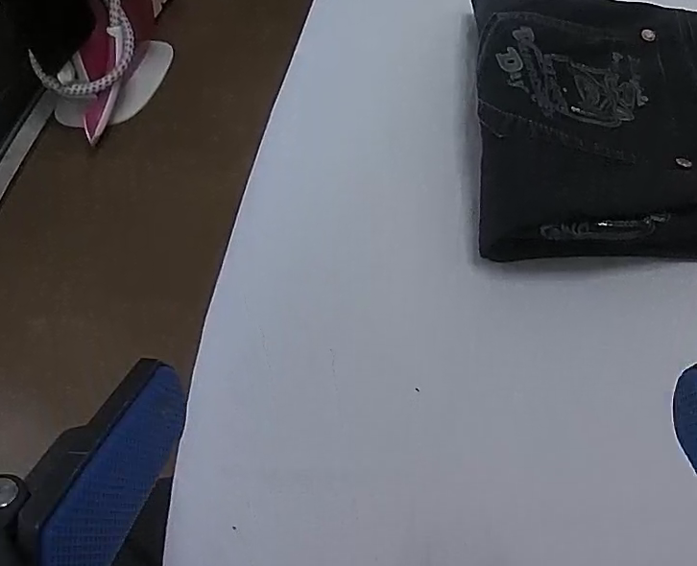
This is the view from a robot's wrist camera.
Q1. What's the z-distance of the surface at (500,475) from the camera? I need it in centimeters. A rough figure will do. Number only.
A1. 29

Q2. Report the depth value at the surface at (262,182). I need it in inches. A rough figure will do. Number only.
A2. 16

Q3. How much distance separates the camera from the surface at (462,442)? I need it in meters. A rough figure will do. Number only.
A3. 0.30

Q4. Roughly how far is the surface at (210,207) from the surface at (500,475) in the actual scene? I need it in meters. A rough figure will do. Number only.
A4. 1.04

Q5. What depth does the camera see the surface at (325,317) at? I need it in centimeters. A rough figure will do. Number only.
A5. 35

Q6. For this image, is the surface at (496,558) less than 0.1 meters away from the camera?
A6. no

